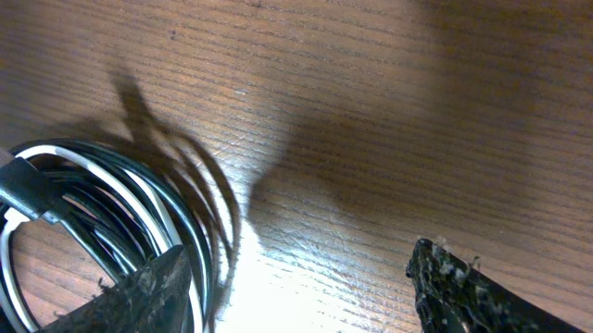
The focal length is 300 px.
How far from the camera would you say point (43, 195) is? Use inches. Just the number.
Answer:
3.8
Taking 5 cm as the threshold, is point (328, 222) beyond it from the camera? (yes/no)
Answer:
yes
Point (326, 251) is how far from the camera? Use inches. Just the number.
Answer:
5.0
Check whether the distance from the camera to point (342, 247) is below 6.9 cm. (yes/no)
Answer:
no
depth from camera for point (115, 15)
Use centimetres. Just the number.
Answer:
13.6
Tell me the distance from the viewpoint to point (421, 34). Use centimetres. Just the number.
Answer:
11.7
